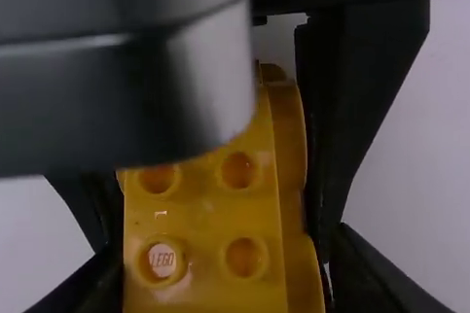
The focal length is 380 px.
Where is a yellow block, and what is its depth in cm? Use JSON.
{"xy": [201, 209], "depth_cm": 8.6}
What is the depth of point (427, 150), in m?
0.139
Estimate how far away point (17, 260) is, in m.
0.131
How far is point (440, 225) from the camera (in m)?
0.129
